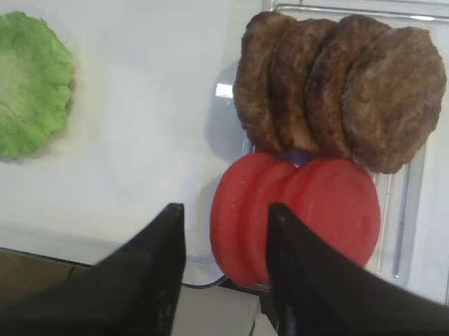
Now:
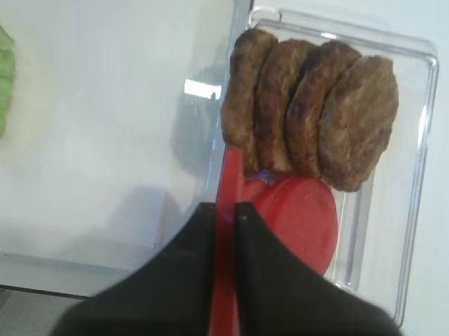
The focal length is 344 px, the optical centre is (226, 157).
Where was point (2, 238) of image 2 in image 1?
[66, 220]
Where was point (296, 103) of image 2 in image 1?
[313, 79]
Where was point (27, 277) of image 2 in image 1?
[85, 254]
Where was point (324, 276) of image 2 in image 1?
[367, 266]
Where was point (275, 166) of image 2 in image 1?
[295, 144]
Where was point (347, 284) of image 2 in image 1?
[395, 277]
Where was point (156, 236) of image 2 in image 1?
[194, 221]
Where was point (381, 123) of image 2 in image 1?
[424, 99]
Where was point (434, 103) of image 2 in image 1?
out of view
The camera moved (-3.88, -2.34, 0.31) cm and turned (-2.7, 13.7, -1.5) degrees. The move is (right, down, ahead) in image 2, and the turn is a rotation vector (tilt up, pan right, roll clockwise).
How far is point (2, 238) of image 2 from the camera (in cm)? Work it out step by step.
Same point in image 1: (66, 220)
Lens distortion: small
Corrected for the turn = (66, 220) rotated by (2.7, -13.7, 1.5) degrees = (-49, 206)
Disparity in x = -49 - 2 = -51 px
Pixels from centre = -49 - 226 = -275 px
Depth = (focal length * move right - pixels from centre * move ahead) / disparity = (344 * (-3.88) - (-275) * 0.31) / (-51) = (-1334.72 - (-85.25)) / (-51) = -1249.47 / (-51) = 24.5 cm
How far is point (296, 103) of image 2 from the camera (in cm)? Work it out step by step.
Same point in image 1: (313, 79)
Lens distortion: small
Corrected for the turn = (313, 79) rotated by (2.7, -13.7, 1.5) degrees = (232, 66)
Disparity in x = 232 - 296 = -64 px
Pixels from centre = 232 - 226 = 6 px
Depth = (focal length * move right - pixels from centre * move ahead) / disparity = (344 * (-3.88) - 6 * 0.31) / (-64) = (-1334.72 - 1.86) / (-64) = -1336.58 / (-64) = 20.9 cm
